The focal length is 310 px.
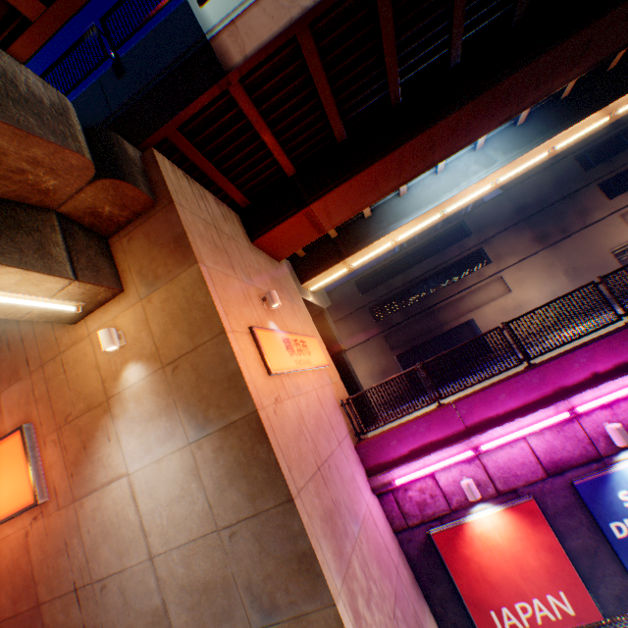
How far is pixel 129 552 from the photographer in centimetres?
577

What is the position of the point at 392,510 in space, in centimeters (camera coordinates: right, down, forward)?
(208, 524, 837)

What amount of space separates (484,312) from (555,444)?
2165cm

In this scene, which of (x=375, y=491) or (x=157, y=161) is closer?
(x=157, y=161)

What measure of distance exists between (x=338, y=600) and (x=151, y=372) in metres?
4.92

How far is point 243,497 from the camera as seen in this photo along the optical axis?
206 inches

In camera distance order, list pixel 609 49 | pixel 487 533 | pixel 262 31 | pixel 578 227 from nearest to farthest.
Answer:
pixel 262 31 < pixel 487 533 < pixel 609 49 < pixel 578 227

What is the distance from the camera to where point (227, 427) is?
215 inches

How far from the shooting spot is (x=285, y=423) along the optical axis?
5.95 m

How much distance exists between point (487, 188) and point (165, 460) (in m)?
15.7

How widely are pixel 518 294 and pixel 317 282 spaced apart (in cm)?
2007

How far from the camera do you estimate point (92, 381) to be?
654 centimetres

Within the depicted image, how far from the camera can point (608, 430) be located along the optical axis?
692cm

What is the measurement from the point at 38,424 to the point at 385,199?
46.2 ft

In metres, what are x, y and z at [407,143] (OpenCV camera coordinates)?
(2.61, -4.74, 8.73)

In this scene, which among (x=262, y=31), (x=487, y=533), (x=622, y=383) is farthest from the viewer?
(x=487, y=533)

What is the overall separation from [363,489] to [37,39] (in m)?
10.7

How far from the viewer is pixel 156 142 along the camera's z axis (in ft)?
23.4

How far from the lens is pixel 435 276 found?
29.5m

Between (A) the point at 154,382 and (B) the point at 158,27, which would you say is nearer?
(A) the point at 154,382

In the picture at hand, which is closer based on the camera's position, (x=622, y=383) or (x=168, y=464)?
(x=168, y=464)

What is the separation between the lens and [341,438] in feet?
27.5

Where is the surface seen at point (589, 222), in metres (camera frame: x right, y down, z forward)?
(22.28, -7.43, 25.42)
